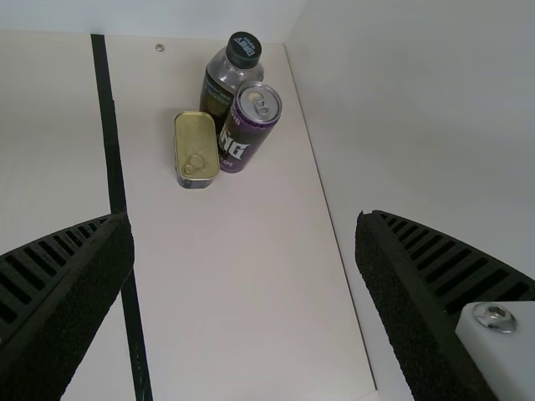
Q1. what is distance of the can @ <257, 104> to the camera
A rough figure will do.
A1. around 37 centimeters

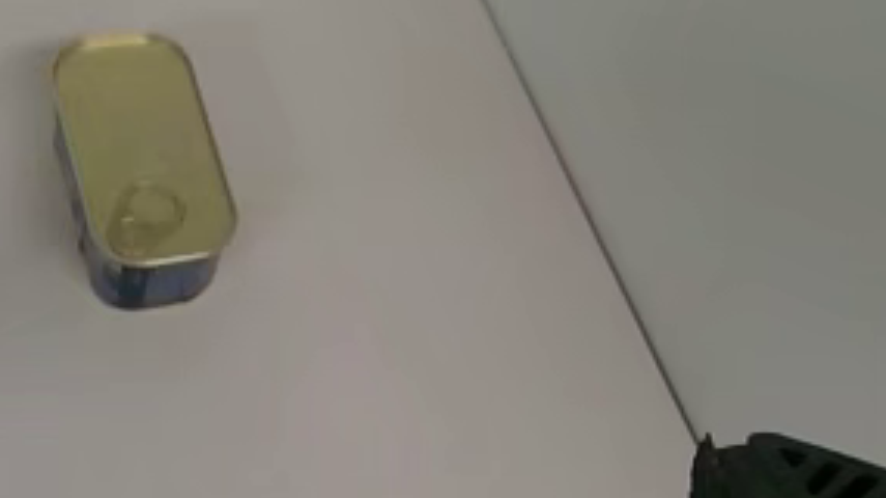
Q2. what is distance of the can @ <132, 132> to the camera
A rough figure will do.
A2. around 47 centimeters

